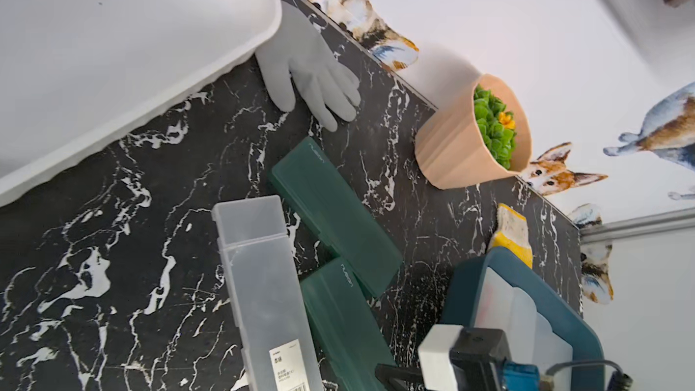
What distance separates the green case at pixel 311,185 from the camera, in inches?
Maybe 15.0 in.
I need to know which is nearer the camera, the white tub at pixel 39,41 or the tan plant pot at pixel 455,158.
The closer one is the white tub.
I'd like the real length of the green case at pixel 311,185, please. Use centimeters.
It's 19.3 cm long.
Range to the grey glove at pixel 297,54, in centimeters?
Maybe 40.7 cm.
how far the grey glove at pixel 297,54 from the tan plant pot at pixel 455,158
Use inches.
Best guess: 9.6 in.
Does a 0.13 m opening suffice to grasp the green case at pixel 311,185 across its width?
Yes.
